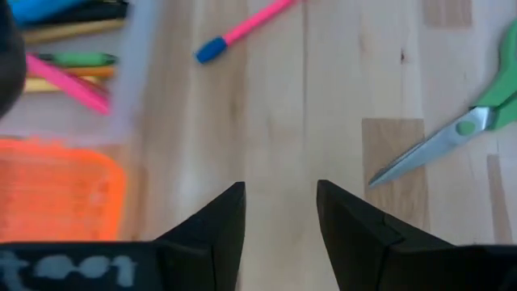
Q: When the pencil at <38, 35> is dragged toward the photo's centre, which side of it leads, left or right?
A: right
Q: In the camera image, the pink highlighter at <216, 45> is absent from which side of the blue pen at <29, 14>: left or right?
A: left
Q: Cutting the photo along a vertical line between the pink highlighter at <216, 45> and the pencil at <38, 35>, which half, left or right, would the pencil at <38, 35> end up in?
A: left
